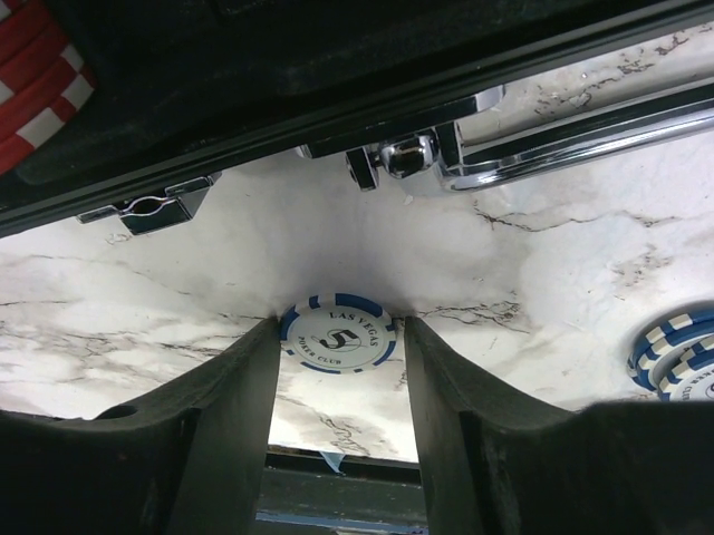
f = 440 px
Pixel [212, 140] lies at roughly 7 cm from the camera.
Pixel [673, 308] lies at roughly 14 cm from the camera.
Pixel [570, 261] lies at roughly 13 cm from the camera.
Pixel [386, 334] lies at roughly 15 cm from the camera.
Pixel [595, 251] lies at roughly 13 cm from the camera.
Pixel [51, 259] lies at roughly 13 cm from the camera.
